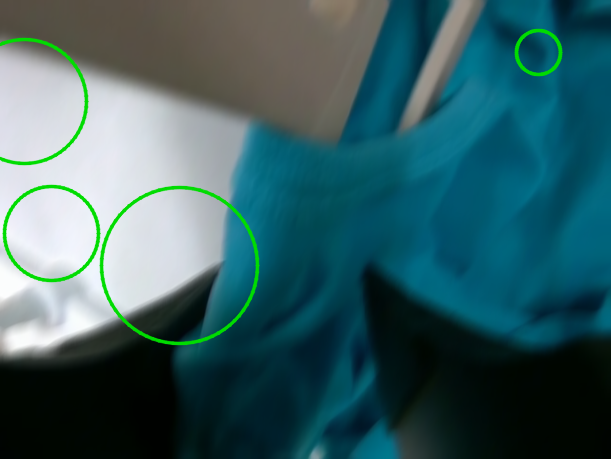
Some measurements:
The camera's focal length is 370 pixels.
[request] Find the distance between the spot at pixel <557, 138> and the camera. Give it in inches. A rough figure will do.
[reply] 7 inches.
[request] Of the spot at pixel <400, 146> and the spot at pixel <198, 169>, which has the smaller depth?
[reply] The spot at pixel <400, 146>.
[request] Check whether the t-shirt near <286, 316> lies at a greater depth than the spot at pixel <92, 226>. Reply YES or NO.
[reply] NO.
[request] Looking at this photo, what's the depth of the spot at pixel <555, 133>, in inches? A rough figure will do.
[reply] 7 inches.
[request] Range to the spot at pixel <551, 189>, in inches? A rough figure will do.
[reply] 7 inches.
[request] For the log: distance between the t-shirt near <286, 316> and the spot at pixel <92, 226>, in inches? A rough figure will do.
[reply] 11 inches.
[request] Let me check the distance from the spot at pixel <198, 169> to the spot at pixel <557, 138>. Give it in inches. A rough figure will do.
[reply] 9 inches.
